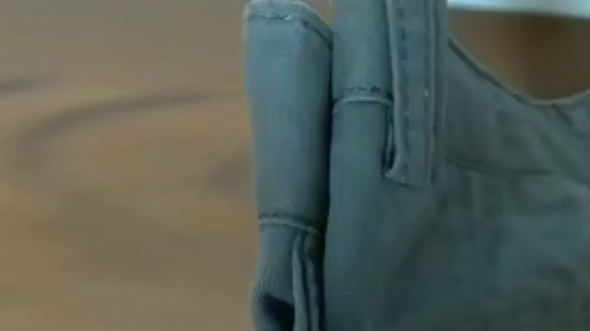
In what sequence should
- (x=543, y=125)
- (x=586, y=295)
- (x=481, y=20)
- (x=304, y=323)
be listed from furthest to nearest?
(x=481, y=20) → (x=543, y=125) → (x=586, y=295) → (x=304, y=323)

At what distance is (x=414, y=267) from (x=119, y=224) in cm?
14.1

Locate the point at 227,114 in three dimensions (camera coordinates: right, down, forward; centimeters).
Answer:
(-3.4, -2.5, 35.0)

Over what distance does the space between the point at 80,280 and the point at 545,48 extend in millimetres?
252

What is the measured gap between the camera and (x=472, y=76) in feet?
1.112

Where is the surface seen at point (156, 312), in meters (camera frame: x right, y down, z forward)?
(-0.063, 0.067, 0.320)

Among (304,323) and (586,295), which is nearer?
(304,323)

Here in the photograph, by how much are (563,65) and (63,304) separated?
0.871ft

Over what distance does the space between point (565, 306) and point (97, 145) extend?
0.234 metres

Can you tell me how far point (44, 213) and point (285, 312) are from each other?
0.267m

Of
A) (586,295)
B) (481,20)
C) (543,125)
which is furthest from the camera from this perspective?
(481,20)

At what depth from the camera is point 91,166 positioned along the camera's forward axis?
1.143ft

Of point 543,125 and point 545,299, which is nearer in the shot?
point 545,299

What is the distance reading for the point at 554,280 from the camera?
0.309 meters

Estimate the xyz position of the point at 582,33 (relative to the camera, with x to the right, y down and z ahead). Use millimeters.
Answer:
(144, -66, 346)

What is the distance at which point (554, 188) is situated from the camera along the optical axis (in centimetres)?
32.1

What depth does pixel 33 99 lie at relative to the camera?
364 millimetres

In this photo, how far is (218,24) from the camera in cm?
36.8

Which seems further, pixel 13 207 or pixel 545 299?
pixel 13 207

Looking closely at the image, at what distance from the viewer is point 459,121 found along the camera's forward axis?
330 millimetres

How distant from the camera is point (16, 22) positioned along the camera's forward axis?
38.2 centimetres

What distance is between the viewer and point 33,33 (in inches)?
14.91
